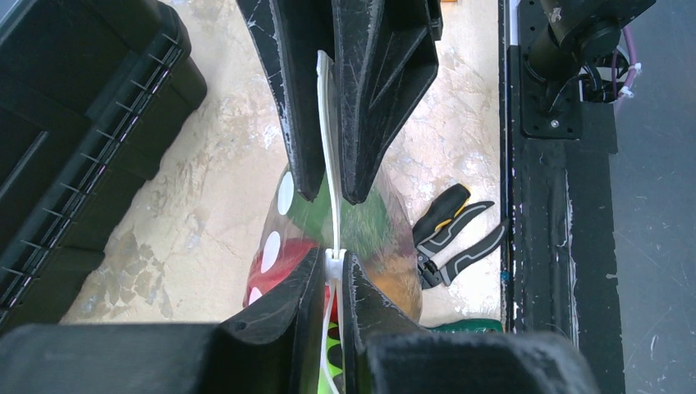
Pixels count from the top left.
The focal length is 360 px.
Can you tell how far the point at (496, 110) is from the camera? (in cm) 44.5 centimeters
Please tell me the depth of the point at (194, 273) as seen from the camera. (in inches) 16.0 inches
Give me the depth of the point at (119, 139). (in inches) 13.0 inches
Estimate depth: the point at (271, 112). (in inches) 17.8 inches
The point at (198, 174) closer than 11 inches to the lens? No
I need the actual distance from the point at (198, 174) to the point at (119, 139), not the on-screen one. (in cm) 11.1 centimeters
